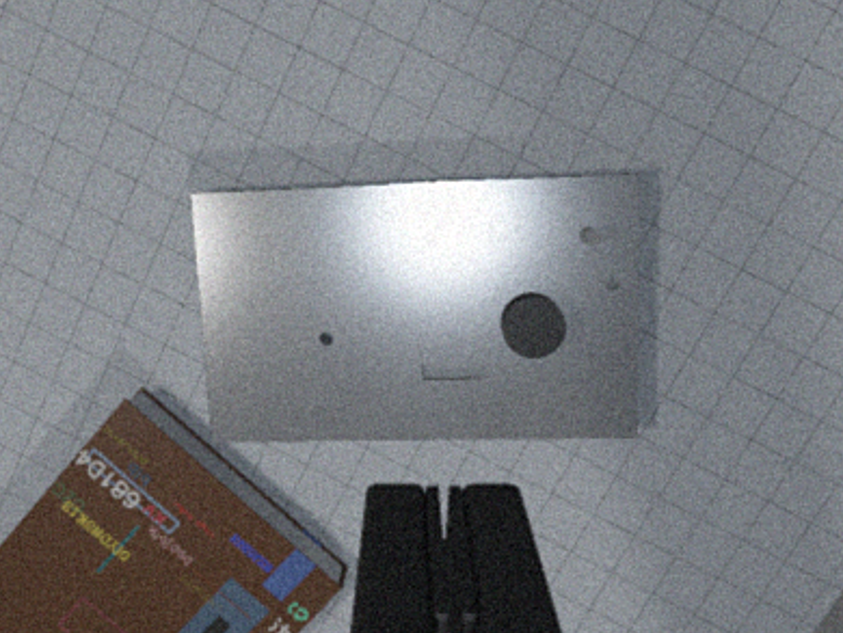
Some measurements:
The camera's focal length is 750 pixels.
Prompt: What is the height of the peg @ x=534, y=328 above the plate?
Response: approximately 1.3 cm

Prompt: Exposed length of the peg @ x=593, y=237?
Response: approximately 1.2 cm

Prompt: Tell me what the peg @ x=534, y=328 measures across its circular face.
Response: approximately 2.7 cm

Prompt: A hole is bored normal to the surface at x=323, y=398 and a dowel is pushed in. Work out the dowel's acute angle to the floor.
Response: approximately 90 degrees

